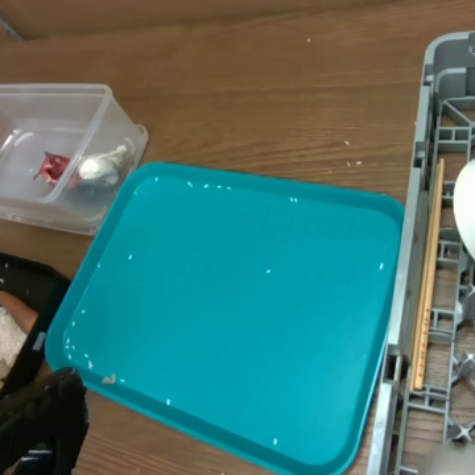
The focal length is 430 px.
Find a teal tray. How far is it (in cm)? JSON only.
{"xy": [219, 325], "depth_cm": 48.9}
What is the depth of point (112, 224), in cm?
59.9
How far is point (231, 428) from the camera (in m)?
0.436
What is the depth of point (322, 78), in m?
0.606
